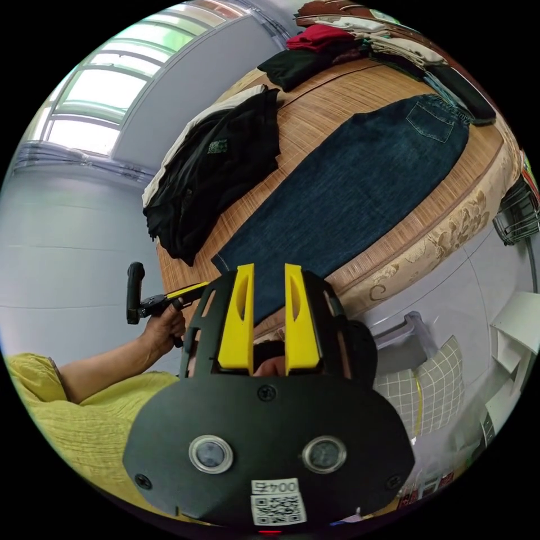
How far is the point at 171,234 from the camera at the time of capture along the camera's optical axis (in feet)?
1.961

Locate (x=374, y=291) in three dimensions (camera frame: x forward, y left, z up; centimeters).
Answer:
(29.3, -23.3, -3.8)

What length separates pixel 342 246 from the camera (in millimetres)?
316

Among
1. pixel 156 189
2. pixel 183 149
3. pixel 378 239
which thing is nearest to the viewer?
pixel 378 239

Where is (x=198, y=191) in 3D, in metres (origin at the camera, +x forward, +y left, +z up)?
(0.478, 0.246, 0.292)

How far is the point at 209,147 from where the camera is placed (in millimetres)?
419

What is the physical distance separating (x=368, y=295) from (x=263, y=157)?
47.9 centimetres

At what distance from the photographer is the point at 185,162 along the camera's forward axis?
57.3 cm

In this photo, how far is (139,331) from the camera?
91.6cm

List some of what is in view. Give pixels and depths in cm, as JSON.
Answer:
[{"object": "jeans", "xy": [359, 180], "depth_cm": 29.6}]

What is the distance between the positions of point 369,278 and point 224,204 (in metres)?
0.493

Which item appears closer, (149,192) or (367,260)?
(367,260)

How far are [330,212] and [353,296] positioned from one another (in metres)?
0.199

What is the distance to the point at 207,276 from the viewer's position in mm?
568

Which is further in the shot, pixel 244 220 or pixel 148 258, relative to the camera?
pixel 148 258

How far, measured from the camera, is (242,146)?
399 millimetres

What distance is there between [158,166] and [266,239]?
1938 mm

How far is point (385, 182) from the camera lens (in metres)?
0.262
